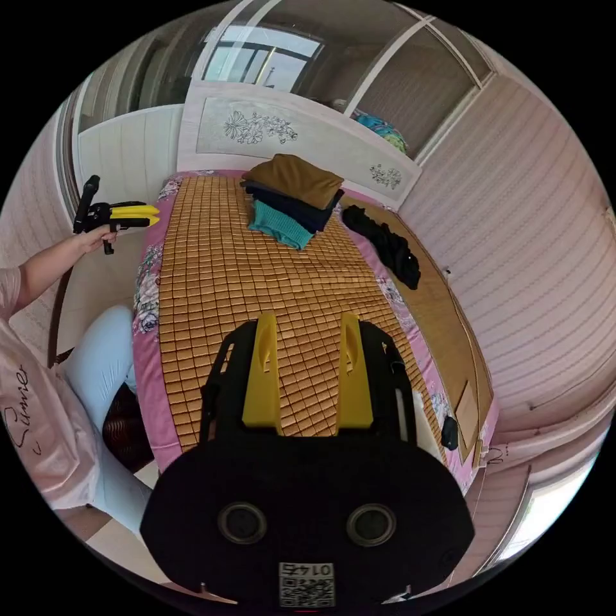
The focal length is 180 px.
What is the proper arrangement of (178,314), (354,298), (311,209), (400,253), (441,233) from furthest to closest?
(441,233)
(400,253)
(354,298)
(311,209)
(178,314)

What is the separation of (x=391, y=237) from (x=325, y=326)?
0.71m

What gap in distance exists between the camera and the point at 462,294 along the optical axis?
1160mm

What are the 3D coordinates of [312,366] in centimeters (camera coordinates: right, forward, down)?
(0.7, 45.7, 13.7)

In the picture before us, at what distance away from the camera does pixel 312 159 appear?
0.83 m

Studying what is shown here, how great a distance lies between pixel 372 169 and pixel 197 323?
139.7cm

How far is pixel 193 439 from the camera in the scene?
0.28m

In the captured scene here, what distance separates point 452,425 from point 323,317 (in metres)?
0.76

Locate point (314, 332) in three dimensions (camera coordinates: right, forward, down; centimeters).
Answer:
(1.3, 50.8, 5.5)

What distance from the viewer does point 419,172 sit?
1079 mm

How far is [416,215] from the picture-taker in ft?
4.36

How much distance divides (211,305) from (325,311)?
0.33 m

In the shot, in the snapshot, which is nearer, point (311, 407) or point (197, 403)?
point (197, 403)

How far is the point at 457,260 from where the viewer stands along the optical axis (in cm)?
114.4

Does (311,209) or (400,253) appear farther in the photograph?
(400,253)

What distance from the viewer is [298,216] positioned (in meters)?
0.52

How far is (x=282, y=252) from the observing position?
0.61 metres

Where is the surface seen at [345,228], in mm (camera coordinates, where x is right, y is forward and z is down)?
(184, 854, -431)

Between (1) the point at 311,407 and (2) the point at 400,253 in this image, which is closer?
(1) the point at 311,407

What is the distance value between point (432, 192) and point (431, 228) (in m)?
0.34

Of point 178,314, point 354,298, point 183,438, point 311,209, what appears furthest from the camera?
point 354,298

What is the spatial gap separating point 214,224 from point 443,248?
1.62m

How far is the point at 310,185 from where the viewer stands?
48.1 centimetres
